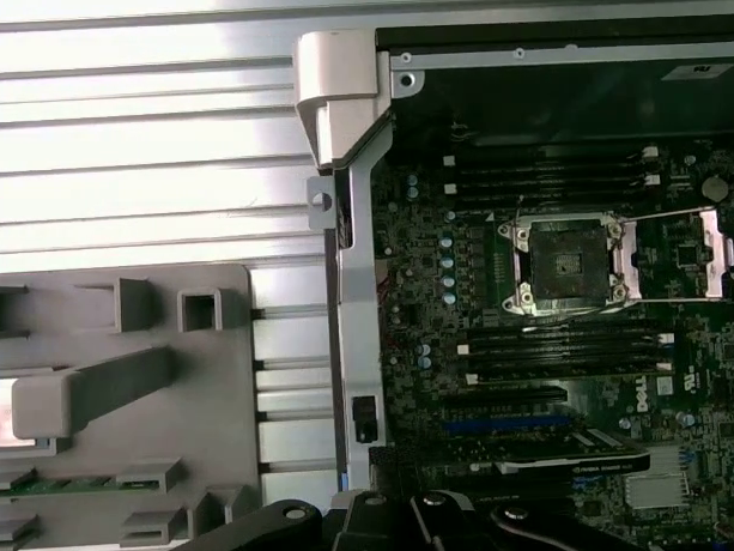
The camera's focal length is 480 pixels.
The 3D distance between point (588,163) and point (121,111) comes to 36.5 cm.
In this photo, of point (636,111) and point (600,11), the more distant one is point (600,11).
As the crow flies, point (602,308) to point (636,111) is 13.8 cm.
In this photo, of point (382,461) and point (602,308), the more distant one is point (602,308).
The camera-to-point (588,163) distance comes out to 35.6 cm.
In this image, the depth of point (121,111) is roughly 37.6 cm.
